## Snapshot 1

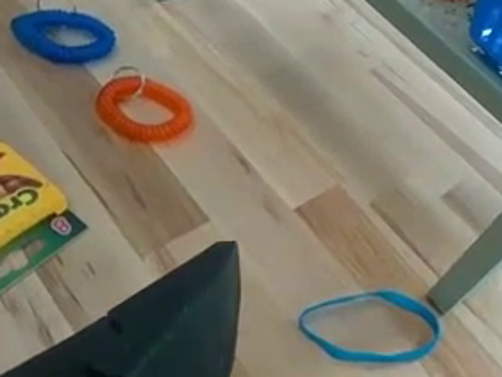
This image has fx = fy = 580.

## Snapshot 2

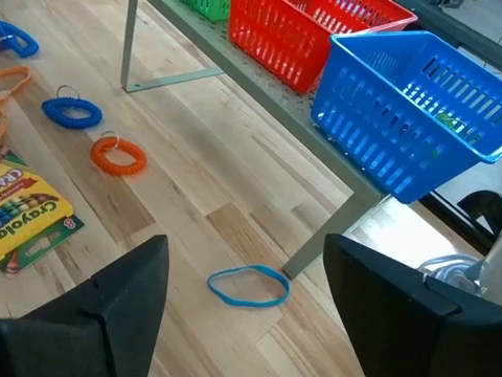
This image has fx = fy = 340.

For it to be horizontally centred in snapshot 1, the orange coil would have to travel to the right.
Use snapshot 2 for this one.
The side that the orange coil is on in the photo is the left.
